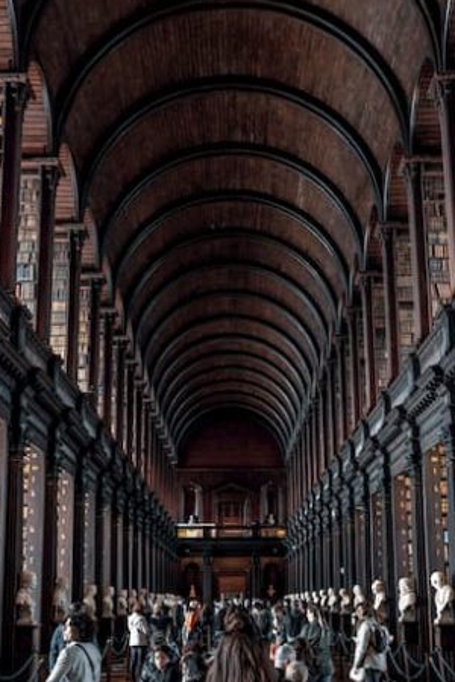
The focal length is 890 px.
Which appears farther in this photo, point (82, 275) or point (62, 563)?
point (82, 275)

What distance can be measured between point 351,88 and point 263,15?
1.95 meters

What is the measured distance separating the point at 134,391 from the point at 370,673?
18.2m

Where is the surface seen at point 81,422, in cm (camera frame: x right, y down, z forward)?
(-233, 131, 1415)

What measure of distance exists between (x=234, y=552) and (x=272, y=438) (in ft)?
22.3

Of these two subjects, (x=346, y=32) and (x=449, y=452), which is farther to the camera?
(x=346, y=32)

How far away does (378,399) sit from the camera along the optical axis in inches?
625

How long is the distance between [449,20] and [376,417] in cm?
640

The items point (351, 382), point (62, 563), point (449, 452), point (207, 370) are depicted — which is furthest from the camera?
point (207, 370)

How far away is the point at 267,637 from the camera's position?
13341 millimetres

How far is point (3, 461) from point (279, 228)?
15425mm

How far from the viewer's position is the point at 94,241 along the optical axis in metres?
18.2

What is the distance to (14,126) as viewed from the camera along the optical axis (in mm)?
10893

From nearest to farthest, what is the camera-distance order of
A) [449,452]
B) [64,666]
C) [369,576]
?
1. [64,666]
2. [449,452]
3. [369,576]

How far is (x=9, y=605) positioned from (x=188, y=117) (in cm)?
1246

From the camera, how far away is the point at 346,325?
2134 centimetres

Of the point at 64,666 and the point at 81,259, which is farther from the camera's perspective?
the point at 81,259

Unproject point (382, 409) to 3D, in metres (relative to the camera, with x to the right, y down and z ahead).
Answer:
(2.50, 1.13, 14.36)

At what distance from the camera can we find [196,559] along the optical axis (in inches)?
1479

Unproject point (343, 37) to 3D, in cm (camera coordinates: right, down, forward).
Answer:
(183, -475, 1466)

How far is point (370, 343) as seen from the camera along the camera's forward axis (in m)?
17.2

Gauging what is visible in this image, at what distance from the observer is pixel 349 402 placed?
68.0 ft

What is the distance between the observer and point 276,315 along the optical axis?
3014 cm
